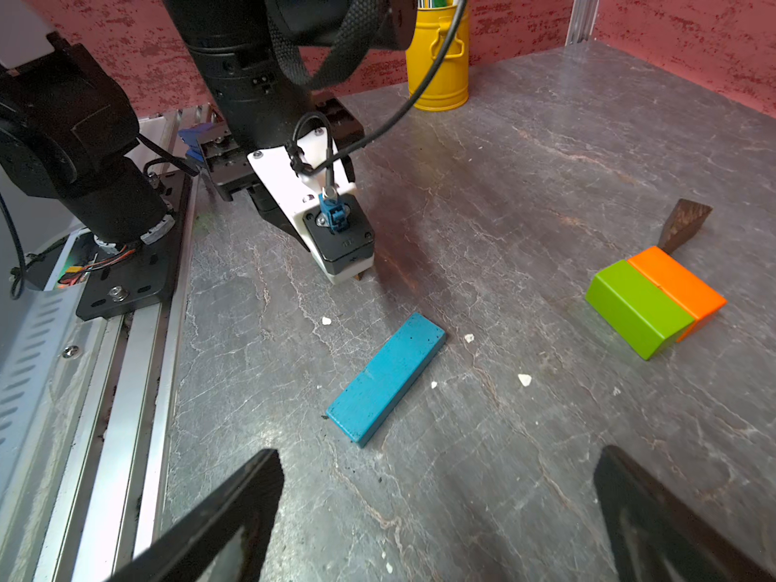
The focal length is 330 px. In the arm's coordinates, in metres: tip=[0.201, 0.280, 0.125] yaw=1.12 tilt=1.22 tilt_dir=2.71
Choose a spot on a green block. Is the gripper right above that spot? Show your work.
Green block: pixel (640, 312)
Going straight down, the gripper lands at: (446, 536)
Gap right in the image ~ 0.135 m
Gap up in the image ~ 0.112 m
Image right, in the arm's axes = (cos(yaw), sin(yaw)) = (cos(1.12), sin(1.12)) = (0.436, 0.900)
Image up, in the arm's axes = (-sin(yaw), cos(yaw)) = (-0.900, 0.436)
Move = gap right * image right + gap up * image up = 0.135 * (0.436, 0.900) + 0.112 * (-0.900, 0.436) = (-0.042, 0.170) m
New position = tip + move = (0.201, 0.280) + (-0.042, 0.170) = (0.159, 0.450) m
Length of the move = sqrt((-0.042)**2 + 0.170**2) = 0.175 m
Lined up (within 0.02 m)? 0.175 >= 0.02, so no
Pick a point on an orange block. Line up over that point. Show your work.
Orange block: pixel (689, 292)
Going straight down, the gripper lands at: (446, 536)
Gap right in the image ~ 0.172 m
Gap up in the image ~ 0.126 m
Image right, in the arm's axes = (cos(yaw), sin(yaw)) = (cos(1.12), sin(1.12)) = (0.436, 0.900)
Image up, in the arm's axes = (-sin(yaw), cos(yaw)) = (-0.900, 0.436)
Move = gap right * image right + gap up * image up = 0.172 * (0.436, 0.900) + 0.126 * (-0.900, 0.436) = (-0.038, 0.210) m
New position = tip + move = (0.201, 0.280) + (-0.038, 0.210) = (0.163, 0.490) m
Length of the move = sqrt((-0.038)**2 + 0.210**2) = 0.213 m
Lined up before moving (within 0.02 m)? 0.213 >= 0.02, so no
